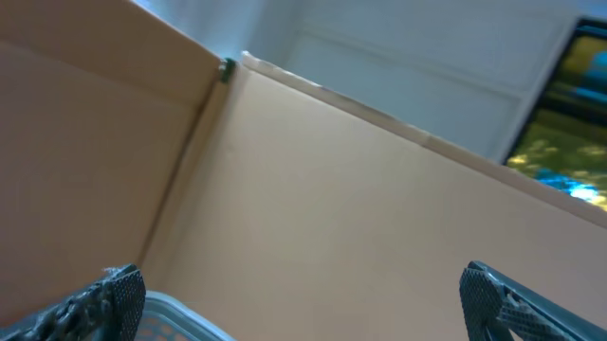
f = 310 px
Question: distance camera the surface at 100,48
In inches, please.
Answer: 20.3 inches

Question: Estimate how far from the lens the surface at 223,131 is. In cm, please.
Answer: 83.6 centimeters

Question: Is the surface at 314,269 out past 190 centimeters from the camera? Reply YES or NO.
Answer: NO

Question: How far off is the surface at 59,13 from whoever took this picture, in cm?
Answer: 45.1 centimeters

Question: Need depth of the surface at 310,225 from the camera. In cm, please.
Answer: 76.3 centimeters

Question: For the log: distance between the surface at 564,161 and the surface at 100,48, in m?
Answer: 2.630 meters

